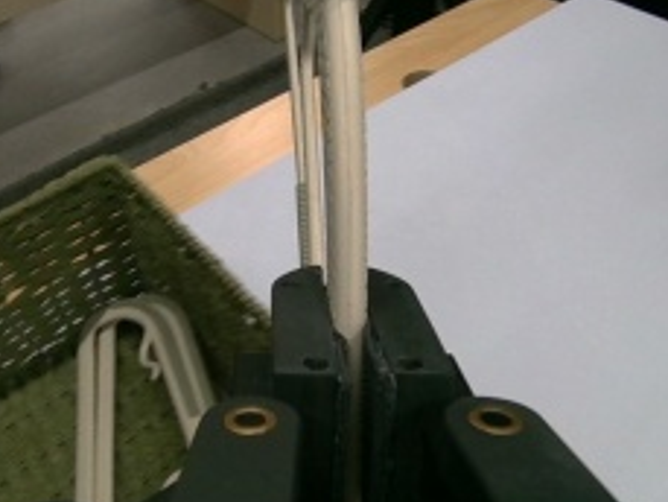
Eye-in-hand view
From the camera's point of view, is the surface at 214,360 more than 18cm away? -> yes
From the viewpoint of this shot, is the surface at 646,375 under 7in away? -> no
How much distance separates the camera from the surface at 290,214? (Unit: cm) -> 48.7
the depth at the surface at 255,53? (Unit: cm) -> 177.6
